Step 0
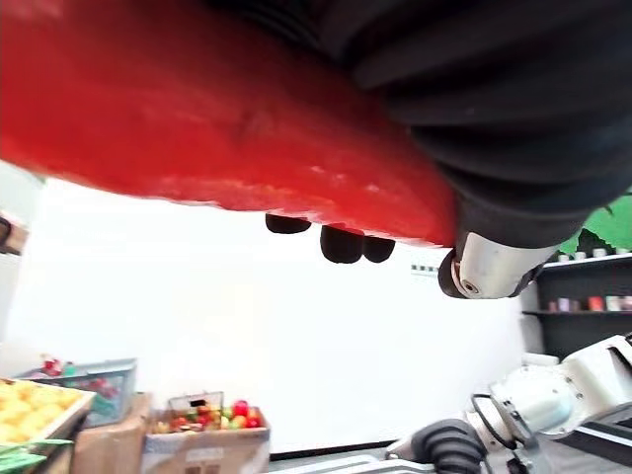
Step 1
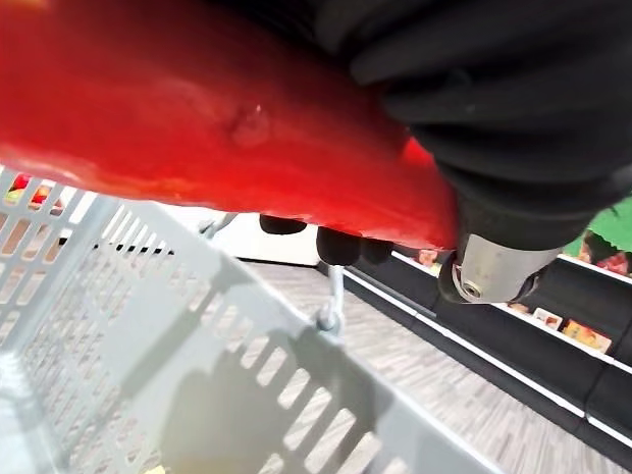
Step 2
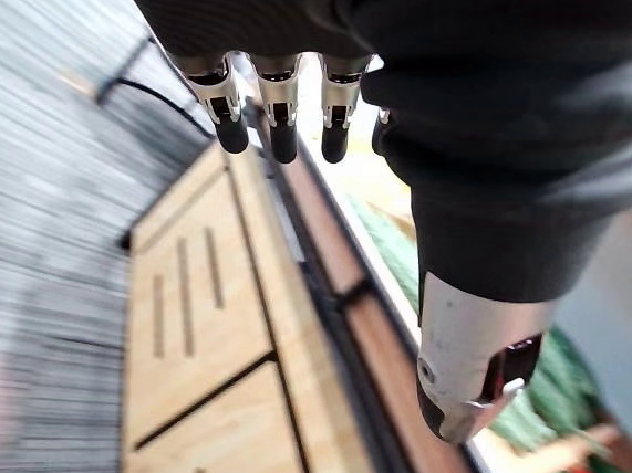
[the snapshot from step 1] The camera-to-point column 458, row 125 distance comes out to 0.062 m.
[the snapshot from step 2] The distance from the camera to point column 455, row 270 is 0.077 m.
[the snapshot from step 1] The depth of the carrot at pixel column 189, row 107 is 0.066 m.
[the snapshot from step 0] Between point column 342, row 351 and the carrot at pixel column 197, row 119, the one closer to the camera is the carrot at pixel column 197, row 119.
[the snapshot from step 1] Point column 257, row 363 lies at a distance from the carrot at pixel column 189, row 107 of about 0.131 m.
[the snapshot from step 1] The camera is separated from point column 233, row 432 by 0.154 m.
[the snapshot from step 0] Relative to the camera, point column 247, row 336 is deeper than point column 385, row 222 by 1.725 m.
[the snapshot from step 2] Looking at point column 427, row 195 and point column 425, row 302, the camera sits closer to point column 427, row 195.
